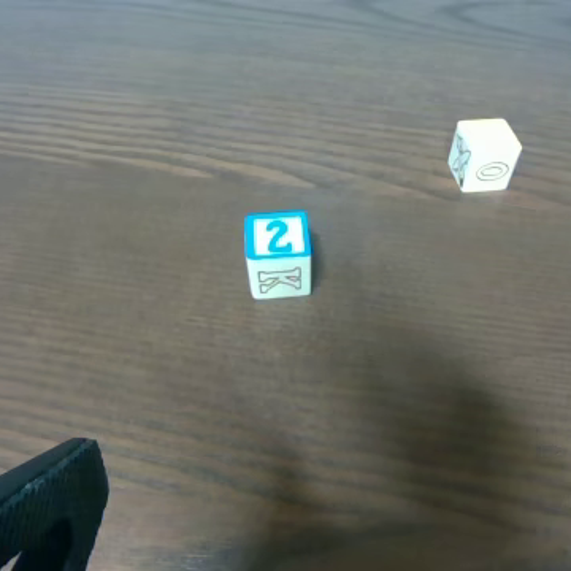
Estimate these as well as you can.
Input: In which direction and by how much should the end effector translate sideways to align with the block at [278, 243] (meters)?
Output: left by 0.027 m
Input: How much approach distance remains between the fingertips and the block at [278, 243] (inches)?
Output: 5.9 in
